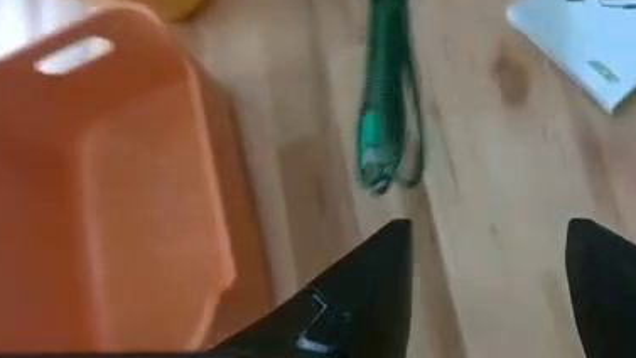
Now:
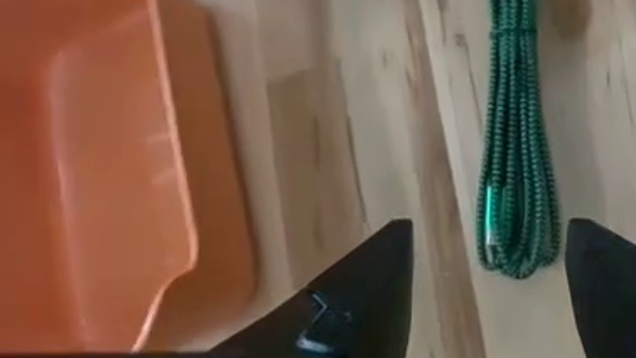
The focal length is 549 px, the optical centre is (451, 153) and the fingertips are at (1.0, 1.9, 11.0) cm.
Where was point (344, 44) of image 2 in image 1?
[343, 114]
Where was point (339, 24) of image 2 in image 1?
[339, 98]
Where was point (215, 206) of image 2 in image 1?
[241, 244]
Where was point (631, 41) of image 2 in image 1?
[561, 106]
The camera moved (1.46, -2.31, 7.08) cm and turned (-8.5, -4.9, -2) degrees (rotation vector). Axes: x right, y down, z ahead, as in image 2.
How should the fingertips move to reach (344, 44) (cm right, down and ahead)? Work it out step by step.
Same point in image 1: (343, 114)
Lens distortion: small
Corrected for the turn = (343, 114) rotated by (8.5, 4.9, 2) degrees = (392, 29)
Shift in x = 392 - 344 = 48 px
Pixels from centre = 392 - 451 = -59 px
Depth = (focal length · move right - pixels from centre · move ahead) / shift = (549 · 1.46 - (-59) · 7.08) / 48 = (801.54 - (-417.72)) / 48 = 1219.26 / 48 = 25.4 cm
Right of the camera = (x - centre x) · depth / focal length = (344 - 451) · 25.4 / 549 = -5.0 cm
Down from the camera = (y - centre y) · depth / focal length = (44 - 153) · 25.4 / 549 = -5.0 cm
From the fingertips = (right, down, depth) - fingertips = (-5.0, -5.0, 25.4) - (1.0, 1.9, 11.0) = (-6.0, -6.9, 14.4) cm
Would closing now pinch that exact spot? no
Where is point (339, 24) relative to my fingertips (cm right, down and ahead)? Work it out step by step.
Same point in image 1: (339, 98)
Lens distortion: small
Corrected for the turn = (339, 98) rotated by (8.5, 4.9, 2) degrees = (388, 12)
Shift in x = 388 - 339 = 49 px
Pixels from centre = 388 - 451 = -63 px
Depth = (focal length · move right - pixels from centre · move ahead) / shift = (549 · 1.46 - (-63) · 7.08) / 49 = (801.54 - (-446.04)) / 49 = 1247.58 / 49 = 25.5 cm
Right of the camera = (x - centre x) · depth / focal length = (339 - 451) · 25.5 / 549 = -5.2 cm
Down from the camera = (y - centre y) · depth / focal length = (24 - 153) · 25.5 / 549 = -6.0 cm
From the fingertips = (right, down, depth) - fingertips = (-5.2, -6.0, 25.5) - (1.0, 1.9, 11.0) = (-6.2, -7.9, 14.5) cm
Would closing now pinch that exact spot? no
